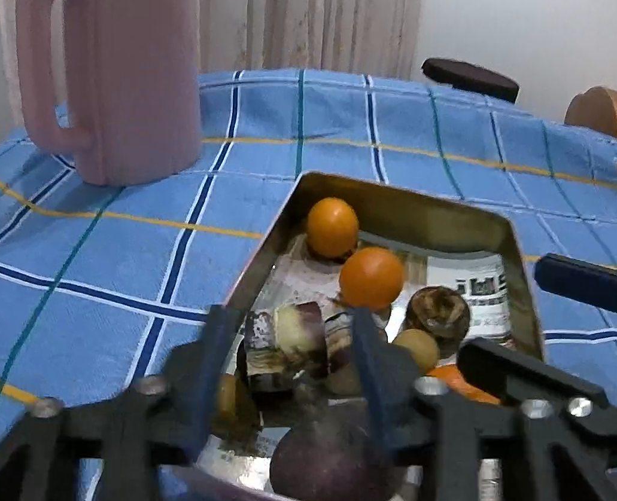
1. Depth estimate for the round purple fruit located at (x=331, y=467), please.
0.101 metres
2. Given the pink jug located at (x=128, y=60) and the dark ridged fruit located at (x=439, y=311), return the one closer to the camera.
the dark ridged fruit
3. how much further is pixel (x=280, y=155) than the cloth located at (x=44, y=263) from the cam
0.146 metres
4. Distance of the tin located at (x=514, y=254) from the lens?
0.206 metres
5. From the cloth located at (x=44, y=263), how far is the tin located at (x=514, y=254)?
0.310 metres
